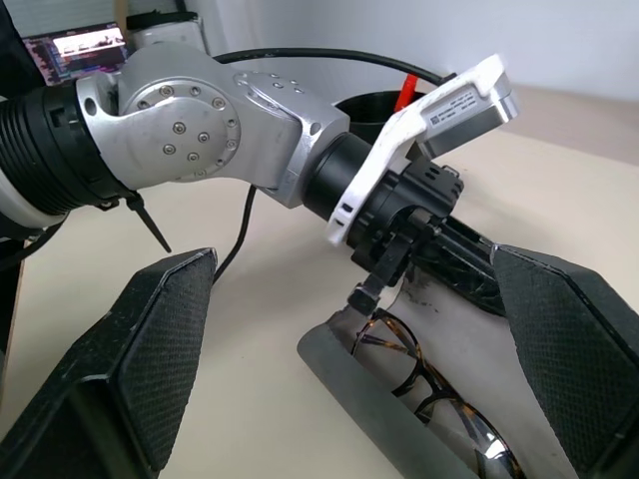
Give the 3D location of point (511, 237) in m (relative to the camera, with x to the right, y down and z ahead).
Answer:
(0.166, -0.003, 0.331)

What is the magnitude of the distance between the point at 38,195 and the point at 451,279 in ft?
0.667

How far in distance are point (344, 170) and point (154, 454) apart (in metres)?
0.159

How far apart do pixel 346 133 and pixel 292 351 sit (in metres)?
0.149

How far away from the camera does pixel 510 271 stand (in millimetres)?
92

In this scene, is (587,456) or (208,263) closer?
(587,456)

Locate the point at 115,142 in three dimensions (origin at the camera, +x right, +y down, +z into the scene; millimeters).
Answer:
(-89, -44, 175)

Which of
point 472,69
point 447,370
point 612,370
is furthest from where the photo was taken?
point 447,370

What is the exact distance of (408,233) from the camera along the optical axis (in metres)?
0.188

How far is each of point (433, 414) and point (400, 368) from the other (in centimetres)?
2.9

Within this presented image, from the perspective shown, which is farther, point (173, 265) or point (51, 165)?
point (51, 165)

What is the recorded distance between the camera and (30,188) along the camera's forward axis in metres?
0.181

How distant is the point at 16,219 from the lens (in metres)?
0.188

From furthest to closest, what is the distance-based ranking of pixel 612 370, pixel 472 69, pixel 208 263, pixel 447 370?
pixel 447 370, pixel 472 69, pixel 208 263, pixel 612 370

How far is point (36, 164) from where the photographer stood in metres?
0.175

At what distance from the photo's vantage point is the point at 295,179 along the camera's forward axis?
8.11 inches

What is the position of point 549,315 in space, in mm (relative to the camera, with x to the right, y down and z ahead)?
(46, 15, 77)

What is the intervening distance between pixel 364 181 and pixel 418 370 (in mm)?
112

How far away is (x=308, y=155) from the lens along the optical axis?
197mm

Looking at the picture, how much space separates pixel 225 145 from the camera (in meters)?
0.190

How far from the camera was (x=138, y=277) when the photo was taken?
7.6 centimetres

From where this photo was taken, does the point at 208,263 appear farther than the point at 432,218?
No

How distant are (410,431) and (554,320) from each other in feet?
0.445
